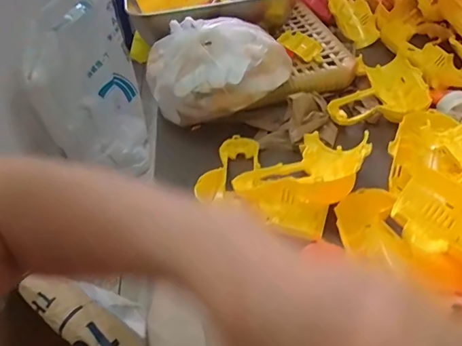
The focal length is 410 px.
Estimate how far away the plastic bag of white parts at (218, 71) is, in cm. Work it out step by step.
Opposite edges: (146, 71), (291, 71)
Real size ≈ 17.6 cm
Size in pixels = 291 - 146 = 145 px
Depth = focal length × real size / size in pixels = 410 × 17.6 / 145 = 49.8 cm
